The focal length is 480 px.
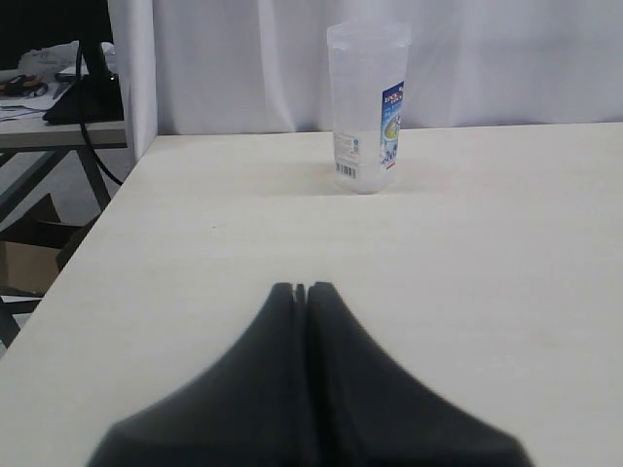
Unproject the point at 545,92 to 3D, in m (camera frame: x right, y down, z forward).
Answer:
(0.320, -0.161, 0.656)

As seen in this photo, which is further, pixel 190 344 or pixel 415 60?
pixel 415 60

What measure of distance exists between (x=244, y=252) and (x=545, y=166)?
370 millimetres

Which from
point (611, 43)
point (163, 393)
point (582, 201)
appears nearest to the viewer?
point (163, 393)

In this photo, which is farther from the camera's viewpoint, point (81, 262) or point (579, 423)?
point (81, 262)

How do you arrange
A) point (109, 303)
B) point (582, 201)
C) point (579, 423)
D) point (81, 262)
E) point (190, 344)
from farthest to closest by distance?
point (582, 201)
point (81, 262)
point (109, 303)
point (190, 344)
point (579, 423)

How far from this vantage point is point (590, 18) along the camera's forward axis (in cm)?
60.2

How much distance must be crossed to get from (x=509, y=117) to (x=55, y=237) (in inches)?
48.35

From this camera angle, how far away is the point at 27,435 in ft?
0.99

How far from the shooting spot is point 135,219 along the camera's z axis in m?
0.51

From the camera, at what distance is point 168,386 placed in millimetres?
327

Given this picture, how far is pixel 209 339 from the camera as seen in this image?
362 mm

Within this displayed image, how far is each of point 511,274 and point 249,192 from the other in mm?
287

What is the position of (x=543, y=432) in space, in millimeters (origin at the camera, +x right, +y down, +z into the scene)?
(139, 132, 289)

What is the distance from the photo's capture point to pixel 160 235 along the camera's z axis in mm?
481

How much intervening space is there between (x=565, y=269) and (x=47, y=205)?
1399 mm

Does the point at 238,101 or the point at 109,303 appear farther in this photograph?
the point at 238,101

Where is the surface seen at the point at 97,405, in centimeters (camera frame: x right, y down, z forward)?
(-13.9, 12.7, 31.8)

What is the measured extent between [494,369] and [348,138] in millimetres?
267

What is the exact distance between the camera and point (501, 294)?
389mm

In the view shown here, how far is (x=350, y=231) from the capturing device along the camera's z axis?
47.4 centimetres

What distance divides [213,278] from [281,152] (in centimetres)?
25.6

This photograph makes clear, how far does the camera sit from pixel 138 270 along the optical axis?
0.43 metres
